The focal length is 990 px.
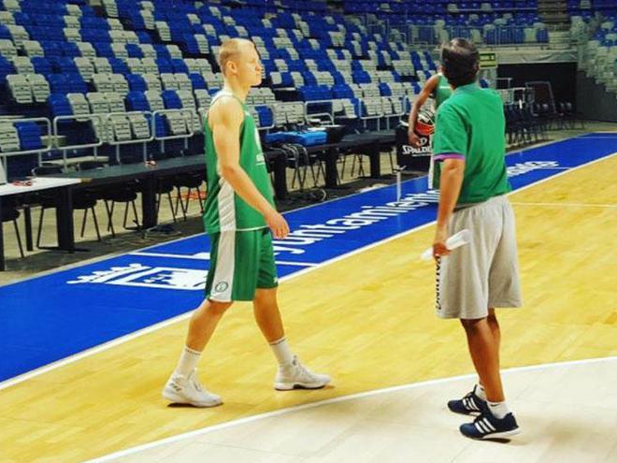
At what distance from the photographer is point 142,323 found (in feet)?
19.9

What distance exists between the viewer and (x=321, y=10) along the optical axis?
27.5 m

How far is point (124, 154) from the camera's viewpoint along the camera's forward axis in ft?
45.0

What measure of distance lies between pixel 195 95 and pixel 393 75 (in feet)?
27.8

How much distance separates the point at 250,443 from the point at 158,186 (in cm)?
653

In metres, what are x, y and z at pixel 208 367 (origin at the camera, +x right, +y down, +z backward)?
(-0.52, 0.70, -5.13)

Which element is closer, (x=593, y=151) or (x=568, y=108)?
(x=593, y=151)

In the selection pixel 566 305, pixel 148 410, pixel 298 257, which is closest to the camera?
pixel 148 410

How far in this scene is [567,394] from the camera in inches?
177

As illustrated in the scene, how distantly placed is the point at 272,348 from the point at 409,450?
0.99 meters

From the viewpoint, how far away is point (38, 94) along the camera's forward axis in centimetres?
1347

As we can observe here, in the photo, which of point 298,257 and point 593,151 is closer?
point 298,257

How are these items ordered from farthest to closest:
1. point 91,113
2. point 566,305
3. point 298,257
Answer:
point 91,113 → point 298,257 → point 566,305

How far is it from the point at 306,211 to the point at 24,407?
22.1 feet

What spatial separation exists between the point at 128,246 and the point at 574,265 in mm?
3931

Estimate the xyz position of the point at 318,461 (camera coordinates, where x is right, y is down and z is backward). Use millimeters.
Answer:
(38, 876, -3770)

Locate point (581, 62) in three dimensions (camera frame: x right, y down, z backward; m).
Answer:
(7.53, -4.66, -27.04)

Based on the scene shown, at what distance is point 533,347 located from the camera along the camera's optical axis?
17.4 ft

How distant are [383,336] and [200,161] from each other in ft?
16.5

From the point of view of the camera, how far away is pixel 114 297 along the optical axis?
6.82 metres

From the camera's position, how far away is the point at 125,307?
652cm

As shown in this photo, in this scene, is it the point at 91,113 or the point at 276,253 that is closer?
the point at 276,253

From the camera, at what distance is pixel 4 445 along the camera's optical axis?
4046 mm
